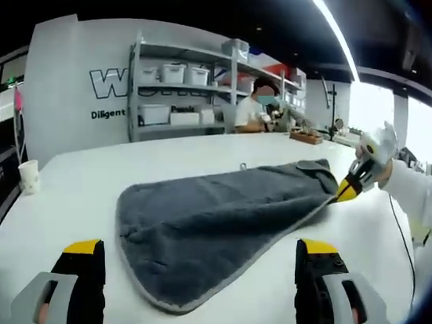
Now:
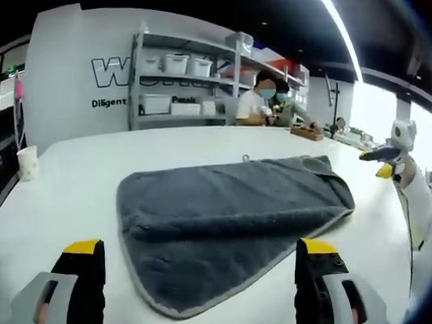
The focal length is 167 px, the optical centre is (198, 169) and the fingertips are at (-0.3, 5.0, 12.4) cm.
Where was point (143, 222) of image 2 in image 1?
[142, 230]
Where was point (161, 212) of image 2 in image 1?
[159, 219]
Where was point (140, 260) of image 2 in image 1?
[138, 262]
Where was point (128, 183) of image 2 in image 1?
[127, 195]
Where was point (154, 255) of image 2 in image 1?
[151, 257]
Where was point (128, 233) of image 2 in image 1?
[126, 238]
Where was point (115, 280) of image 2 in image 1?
[115, 284]
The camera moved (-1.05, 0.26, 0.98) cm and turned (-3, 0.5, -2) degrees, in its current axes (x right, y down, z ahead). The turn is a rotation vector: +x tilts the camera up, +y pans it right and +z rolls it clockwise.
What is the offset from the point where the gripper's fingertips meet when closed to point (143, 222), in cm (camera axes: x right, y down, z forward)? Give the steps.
In image 1: (142, 230)
Lens distortion: small
With the camera's turn undone = (142, 230) rotated by (3, -0.5, 2) degrees = (139, 218)
Disparity in x = 139 - 143 = -4 px, too small to triangulate
Estimated depth ≈ 20.9 cm
Right of the camera ≈ -7.3 cm
Down from the camera ≈ 7.1 cm
From the fingertips = (right, down, depth) - fingertips = (-7.3, 7.1, 20.9) - (-0.3, 5.0, 12.4) = (-7.0, 2.1, 8.5) cm
Would closing now pinch that exact spot? no
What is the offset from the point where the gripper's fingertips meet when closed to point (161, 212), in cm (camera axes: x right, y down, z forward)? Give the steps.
In image 1: (159, 219)
Lens distortion: small
With the camera's turn undone = (159, 219) rotated by (3, -0.5, 2) degrees = (156, 208)
Disparity in x = 156 - 161 = -5 px, too small to triangulate
Estimated depth ≈ 24.3 cm
Right of the camera ≈ -5.5 cm
Down from the camera ≈ 6.5 cm
From the fingertips = (right, down, depth) - fingertips = (-5.5, 6.5, 24.3) - (-0.3, 5.0, 12.4) = (-5.2, 1.5, 11.9) cm
Would closing now pinch that exact spot? no
